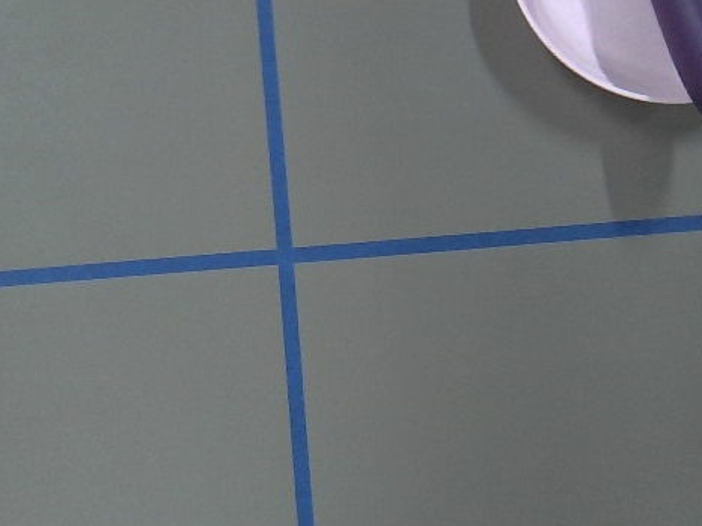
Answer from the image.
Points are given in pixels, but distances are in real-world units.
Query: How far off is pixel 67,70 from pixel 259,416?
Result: ~258 mm.
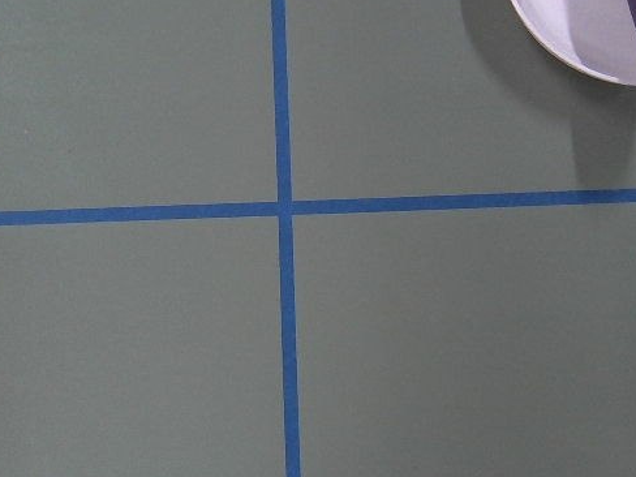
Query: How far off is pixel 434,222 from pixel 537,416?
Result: ~153 mm.
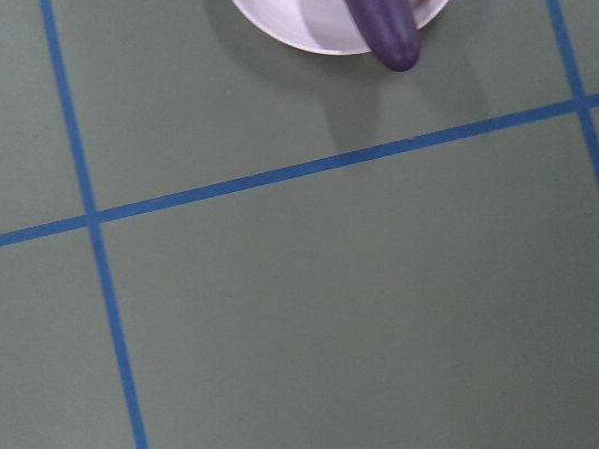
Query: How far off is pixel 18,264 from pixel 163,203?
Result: ~134 mm.
